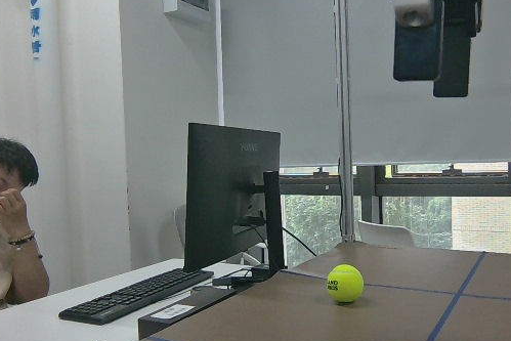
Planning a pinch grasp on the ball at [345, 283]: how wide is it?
About 6.6 cm.
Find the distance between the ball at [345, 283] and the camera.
About 86.2 cm.
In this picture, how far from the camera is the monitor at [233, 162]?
About 116.2 cm.
